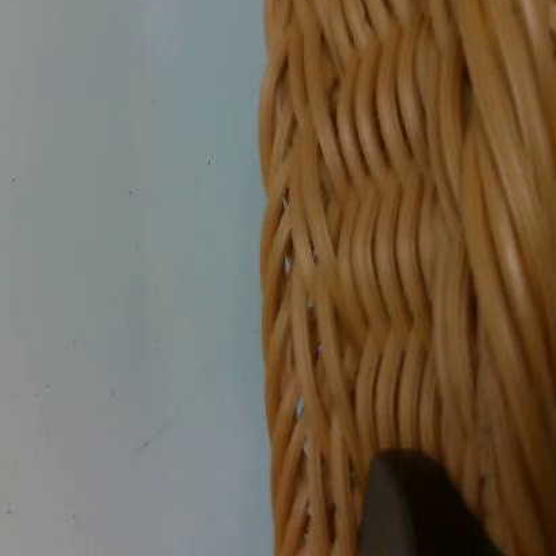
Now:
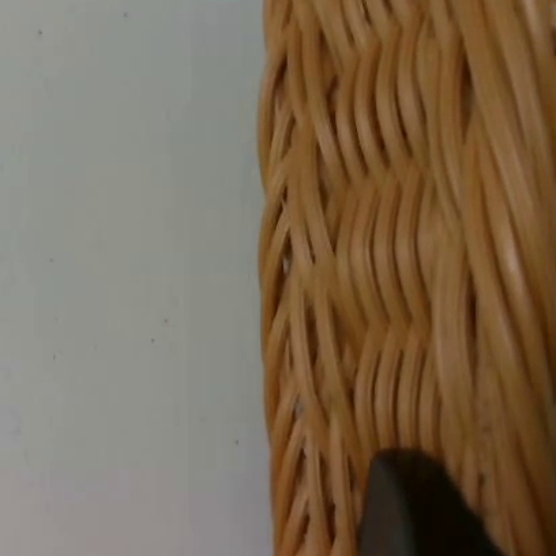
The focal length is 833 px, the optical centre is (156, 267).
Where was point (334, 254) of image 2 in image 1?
moved
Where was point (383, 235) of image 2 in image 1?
moved
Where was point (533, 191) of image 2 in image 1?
moved
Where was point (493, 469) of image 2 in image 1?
moved
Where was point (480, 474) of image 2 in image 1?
moved
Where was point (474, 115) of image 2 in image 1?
moved
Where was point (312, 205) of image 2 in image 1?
moved
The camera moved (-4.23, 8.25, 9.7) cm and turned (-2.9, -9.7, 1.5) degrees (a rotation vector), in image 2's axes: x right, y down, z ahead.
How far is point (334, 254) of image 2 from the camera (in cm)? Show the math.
Match in image 1: it moved, so can't triangulate
Depth by eye ≈ 12.8 cm
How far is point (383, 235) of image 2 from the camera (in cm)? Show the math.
Match in image 1: it moved, so can't triangulate
Depth by eye ≈ 11.7 cm
